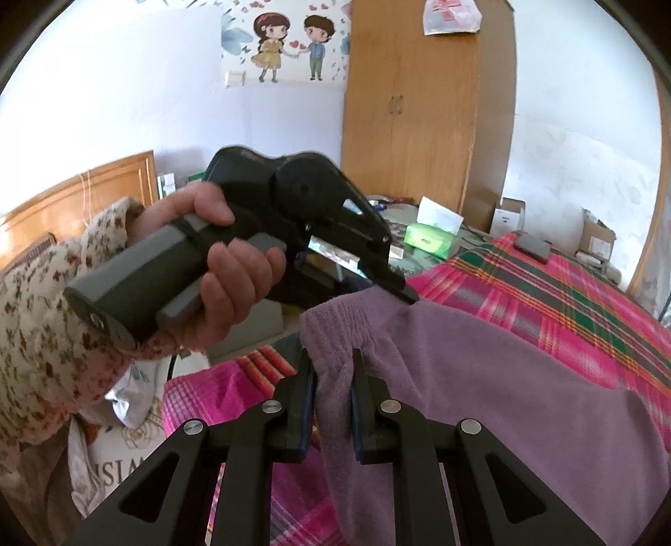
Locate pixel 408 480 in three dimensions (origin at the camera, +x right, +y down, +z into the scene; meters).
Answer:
(0.017, 0.043, 0.045)

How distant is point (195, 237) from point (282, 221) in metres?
0.059

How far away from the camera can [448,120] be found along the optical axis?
831 millimetres

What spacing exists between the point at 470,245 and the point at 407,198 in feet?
1.602

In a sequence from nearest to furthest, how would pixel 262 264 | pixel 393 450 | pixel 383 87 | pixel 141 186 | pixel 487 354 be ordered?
pixel 393 450 → pixel 262 264 → pixel 487 354 → pixel 141 186 → pixel 383 87

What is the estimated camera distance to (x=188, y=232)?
10.7 centimetres

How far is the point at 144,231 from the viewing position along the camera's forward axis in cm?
10.9

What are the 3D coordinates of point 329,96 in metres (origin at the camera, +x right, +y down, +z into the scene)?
(-0.027, -1.095, 1.185)

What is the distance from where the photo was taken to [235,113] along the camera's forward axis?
97.0 cm

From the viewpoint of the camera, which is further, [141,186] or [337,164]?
[337,164]

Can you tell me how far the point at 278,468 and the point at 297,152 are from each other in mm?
1449

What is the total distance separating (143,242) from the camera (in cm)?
8.9

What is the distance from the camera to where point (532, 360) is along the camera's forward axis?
0.152 meters

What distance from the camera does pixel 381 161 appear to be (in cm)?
120.7

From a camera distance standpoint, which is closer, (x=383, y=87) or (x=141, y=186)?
(x=141, y=186)

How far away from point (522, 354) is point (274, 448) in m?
0.190

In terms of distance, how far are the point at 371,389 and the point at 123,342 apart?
0.345 ft

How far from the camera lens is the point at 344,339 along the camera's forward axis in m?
0.117

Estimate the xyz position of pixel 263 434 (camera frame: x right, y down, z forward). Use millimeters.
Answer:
(-20, 41, 63)

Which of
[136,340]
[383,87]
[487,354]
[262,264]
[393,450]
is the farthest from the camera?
[383,87]

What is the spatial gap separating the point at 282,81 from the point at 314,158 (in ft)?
4.386

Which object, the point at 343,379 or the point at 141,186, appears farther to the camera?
the point at 141,186

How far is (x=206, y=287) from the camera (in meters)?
0.104
